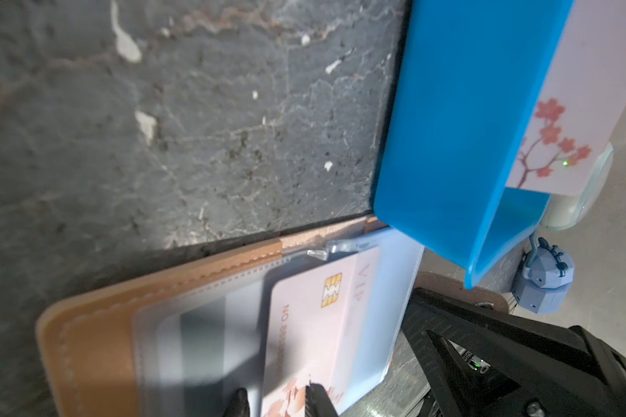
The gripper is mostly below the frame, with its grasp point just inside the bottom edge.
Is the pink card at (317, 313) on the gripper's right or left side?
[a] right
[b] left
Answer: a
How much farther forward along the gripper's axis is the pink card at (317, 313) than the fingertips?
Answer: 18 millimeters.
